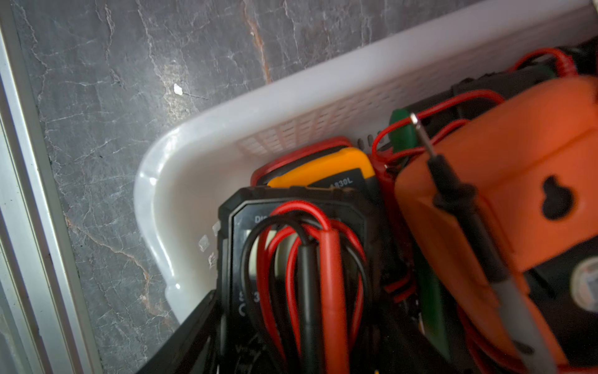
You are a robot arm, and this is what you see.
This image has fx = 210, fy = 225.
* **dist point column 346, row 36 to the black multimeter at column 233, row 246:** 7 inches.
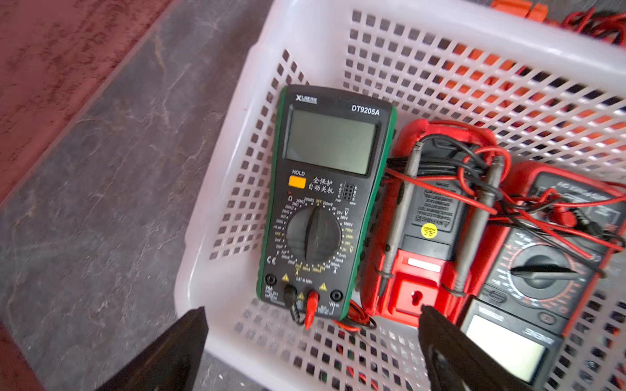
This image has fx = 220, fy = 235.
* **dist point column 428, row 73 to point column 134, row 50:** 14 inches.
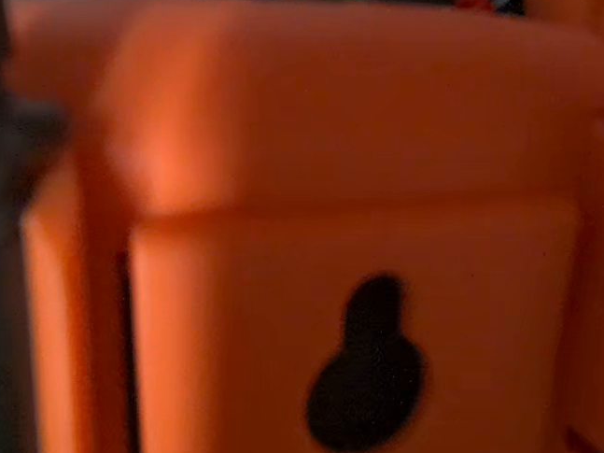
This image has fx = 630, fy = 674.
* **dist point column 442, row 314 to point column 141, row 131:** 1 inch.
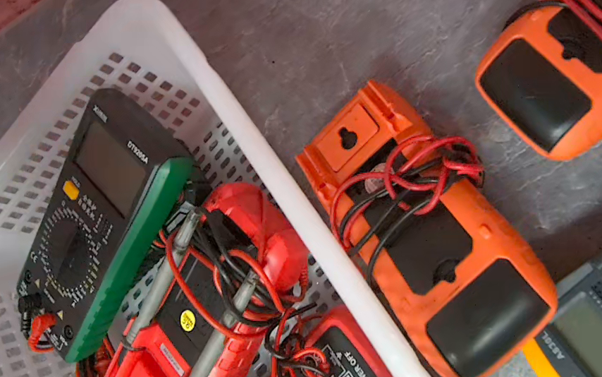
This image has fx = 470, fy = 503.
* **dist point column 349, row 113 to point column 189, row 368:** 7 inches.
